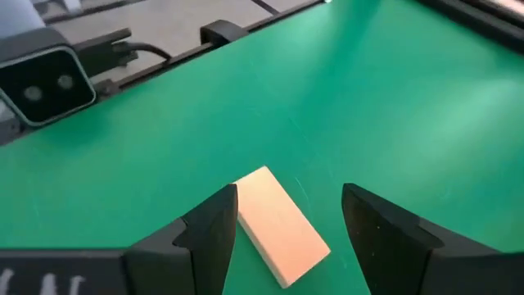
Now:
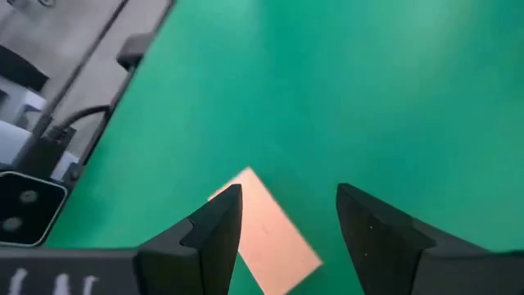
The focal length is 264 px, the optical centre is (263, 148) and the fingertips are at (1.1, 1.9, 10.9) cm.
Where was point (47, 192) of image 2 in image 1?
[79, 88]
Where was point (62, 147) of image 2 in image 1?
[118, 62]
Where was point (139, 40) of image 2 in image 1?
[231, 29]
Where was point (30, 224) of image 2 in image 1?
[46, 106]
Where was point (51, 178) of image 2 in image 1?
[90, 79]
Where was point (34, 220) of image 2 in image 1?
[51, 103]
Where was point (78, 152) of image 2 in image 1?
[123, 75]
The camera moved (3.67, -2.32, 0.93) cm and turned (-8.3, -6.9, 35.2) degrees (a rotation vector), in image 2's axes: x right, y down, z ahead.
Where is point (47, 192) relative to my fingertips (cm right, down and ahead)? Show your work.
Same point in image 1: (79, 88)
Lens distortion: small
Corrected for the turn = (79, 88) rotated by (8.3, 6.9, -35.2) degrees = (108, 158)
Parallax in x = 108 - 47 = 61 px
Pixels from centre = 108 - 263 = -155 px
Depth = (focal length × move right - pixels from centre × move ahead) / parallax = (264 × 3.67 - (-155) × 0.93) / 61 = (968.88 - (-144.15)) / 61 = 1113.03 / 61 = 18.2 cm
Right of the camera ≈ -15.1 cm
Down from the camera ≈ 3.1 cm
From the fingertips = (right, down, depth) - fingertips = (-15.1, 3.1, 18.2) - (1.1, 1.9, 10.9) = (-16.2, 1.2, 7.3) cm
Between the fingers? no
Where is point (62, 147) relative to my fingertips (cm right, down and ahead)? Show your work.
Same point in image 1: (118, 62)
Lens distortion: small
Corrected for the turn = (118, 62) rotated by (8.3, 6.9, -35.2) degrees = (119, 116)
Parallax in x = 119 - 62 = 57 px
Pixels from centre = 119 - 263 = -144 px
Depth = (focal length × move right - pixels from centre × move ahead) / parallax = (264 × 3.67 - (-144) × 0.93) / 57 = (968.88 - (-133.92)) / 57 = 1102.8 / 57 = 19.3 cm
Right of the camera ≈ -14.9 cm
Down from the camera ≈ -0.1 cm
From the fingertips = (right, down, depth) - fingertips = (-14.9, -0.1, 19.3) - (1.1, 1.9, 10.9) = (-16.0, -2.0, 8.4) cm
Between the fingers? no
